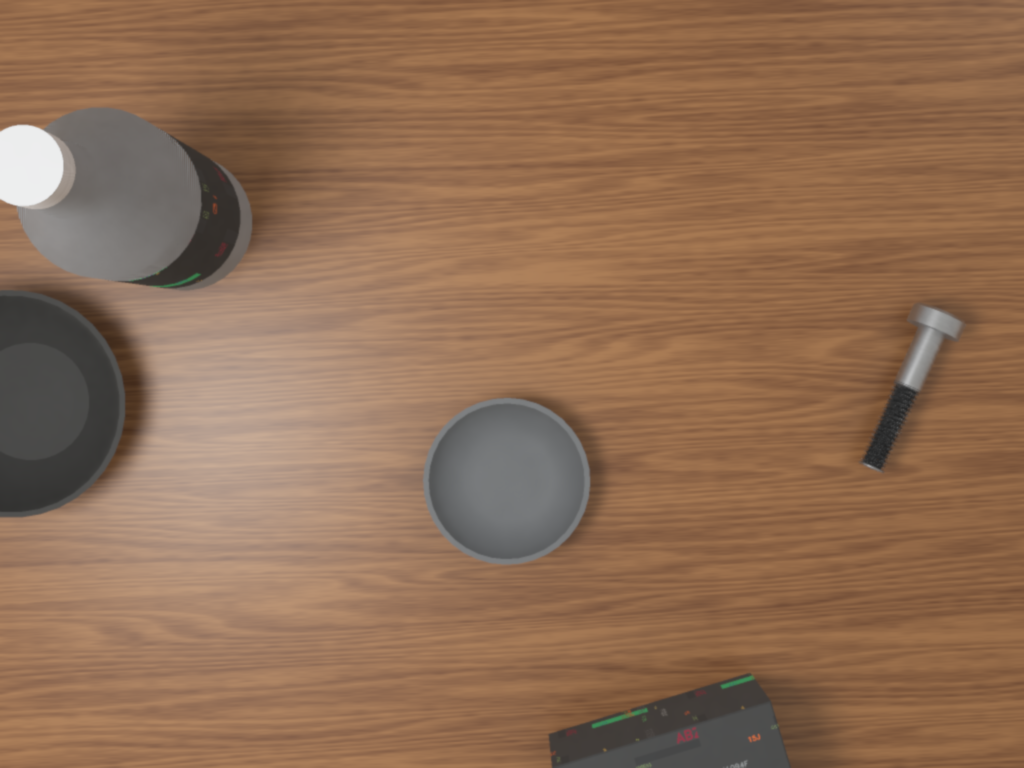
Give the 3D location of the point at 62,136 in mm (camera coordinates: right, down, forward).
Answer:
(-189, -104, 680)

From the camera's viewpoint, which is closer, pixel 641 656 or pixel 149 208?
pixel 149 208

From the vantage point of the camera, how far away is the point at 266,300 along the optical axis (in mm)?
907

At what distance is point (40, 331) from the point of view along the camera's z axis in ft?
2.95

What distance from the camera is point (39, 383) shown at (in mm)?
904

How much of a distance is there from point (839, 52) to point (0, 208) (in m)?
0.48

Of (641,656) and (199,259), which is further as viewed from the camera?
(641,656)

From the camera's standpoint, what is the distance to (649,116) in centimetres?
90.5

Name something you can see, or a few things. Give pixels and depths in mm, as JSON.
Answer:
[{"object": "bolt", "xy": [911, 377], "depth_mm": 886}, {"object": "bowl", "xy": [506, 481], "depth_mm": 906}]

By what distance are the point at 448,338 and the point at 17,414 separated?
24.5cm

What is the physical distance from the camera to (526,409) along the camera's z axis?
89.1 cm

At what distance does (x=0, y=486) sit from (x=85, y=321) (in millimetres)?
107

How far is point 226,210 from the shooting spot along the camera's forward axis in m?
0.82

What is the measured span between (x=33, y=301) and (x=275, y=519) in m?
0.18

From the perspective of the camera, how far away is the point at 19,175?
0.60m

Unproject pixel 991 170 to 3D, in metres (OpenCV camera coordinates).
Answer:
(0.268, -0.119, 0.906)

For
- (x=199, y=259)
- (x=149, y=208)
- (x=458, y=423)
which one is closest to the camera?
(x=149, y=208)

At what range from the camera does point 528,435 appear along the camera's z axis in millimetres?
905
